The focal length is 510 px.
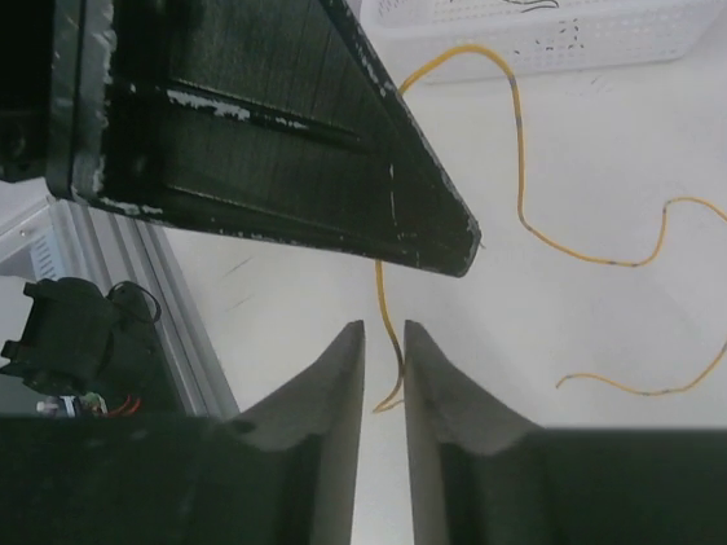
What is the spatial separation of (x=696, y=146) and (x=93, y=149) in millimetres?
529

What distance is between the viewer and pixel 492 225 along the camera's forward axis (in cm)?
48.2

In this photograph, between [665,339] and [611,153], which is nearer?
[665,339]

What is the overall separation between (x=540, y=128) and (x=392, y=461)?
1.173 ft

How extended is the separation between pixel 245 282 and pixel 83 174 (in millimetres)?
457

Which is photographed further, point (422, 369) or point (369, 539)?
point (369, 539)

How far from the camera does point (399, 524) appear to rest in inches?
15.57

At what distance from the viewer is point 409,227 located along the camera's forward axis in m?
0.109

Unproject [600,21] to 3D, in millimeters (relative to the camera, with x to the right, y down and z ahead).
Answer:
(210, -222, 435)

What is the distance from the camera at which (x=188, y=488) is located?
0.032m

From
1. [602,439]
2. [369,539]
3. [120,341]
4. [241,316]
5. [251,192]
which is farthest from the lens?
[241,316]

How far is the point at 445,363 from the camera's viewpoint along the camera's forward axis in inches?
4.30

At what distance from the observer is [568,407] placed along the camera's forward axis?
398mm

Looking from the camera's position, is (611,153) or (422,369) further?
(611,153)

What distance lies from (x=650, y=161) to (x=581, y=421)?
0.842ft

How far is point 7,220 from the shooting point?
678 millimetres

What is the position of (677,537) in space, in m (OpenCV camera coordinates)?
(0.019, 0.016, 0.028)

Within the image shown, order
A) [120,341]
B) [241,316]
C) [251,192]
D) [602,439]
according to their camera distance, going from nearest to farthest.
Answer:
1. [602,439]
2. [251,192]
3. [120,341]
4. [241,316]

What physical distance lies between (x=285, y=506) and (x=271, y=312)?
46.7cm

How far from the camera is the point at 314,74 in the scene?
0.097 m

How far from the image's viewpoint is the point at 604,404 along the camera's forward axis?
0.392 m

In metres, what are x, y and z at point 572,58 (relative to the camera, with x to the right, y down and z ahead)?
(0.211, -0.216, 0.499)

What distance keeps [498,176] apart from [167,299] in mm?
374
